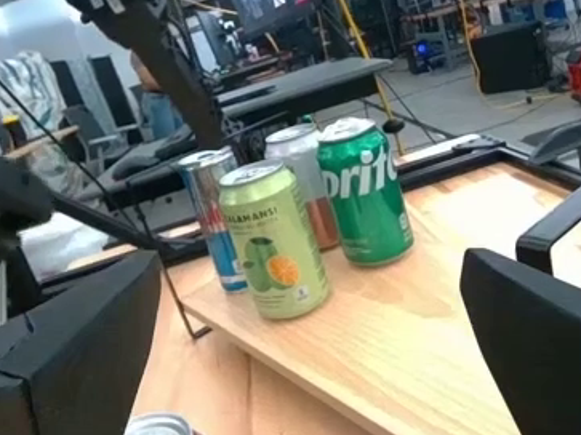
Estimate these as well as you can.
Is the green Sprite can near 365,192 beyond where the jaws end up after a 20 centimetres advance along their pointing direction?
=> yep
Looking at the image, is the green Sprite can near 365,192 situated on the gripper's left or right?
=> right
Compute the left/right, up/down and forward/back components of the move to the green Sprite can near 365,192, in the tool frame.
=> right by 7.3 centimetres, down by 11.2 centimetres, forward by 31.7 centimetres
